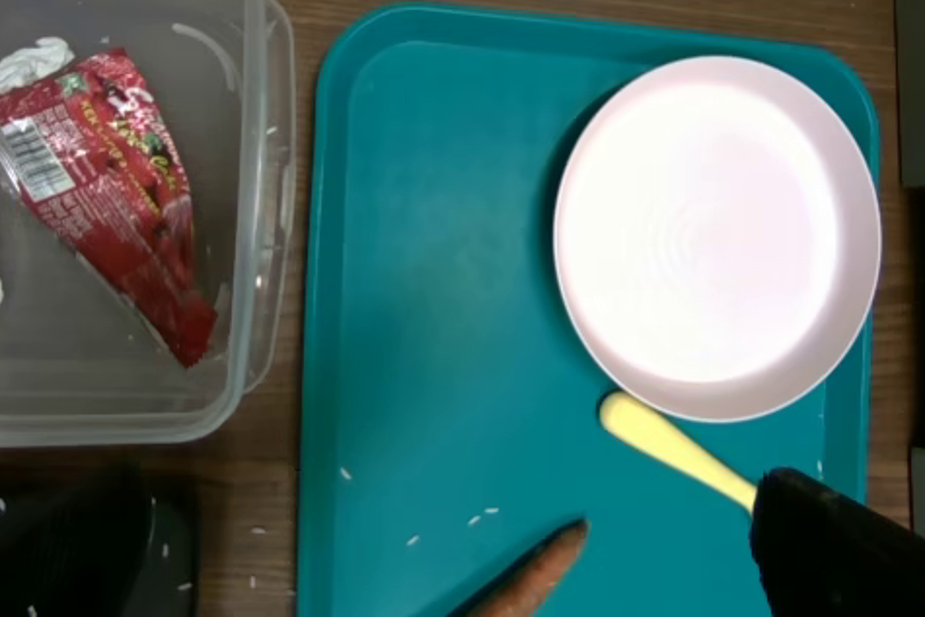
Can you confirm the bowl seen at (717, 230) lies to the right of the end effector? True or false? true
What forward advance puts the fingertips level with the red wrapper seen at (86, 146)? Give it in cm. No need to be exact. 19 centimetres
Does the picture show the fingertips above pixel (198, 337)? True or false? false
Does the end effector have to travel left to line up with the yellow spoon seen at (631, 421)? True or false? false
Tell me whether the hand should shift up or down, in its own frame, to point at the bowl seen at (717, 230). down
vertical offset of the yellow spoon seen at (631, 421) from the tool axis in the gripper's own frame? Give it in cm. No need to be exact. down by 14 centimetres
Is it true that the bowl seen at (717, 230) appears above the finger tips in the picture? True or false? true
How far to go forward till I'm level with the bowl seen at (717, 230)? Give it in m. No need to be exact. 0.25 metres
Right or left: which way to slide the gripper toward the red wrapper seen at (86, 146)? left
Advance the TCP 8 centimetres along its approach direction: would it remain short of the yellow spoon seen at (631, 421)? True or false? true
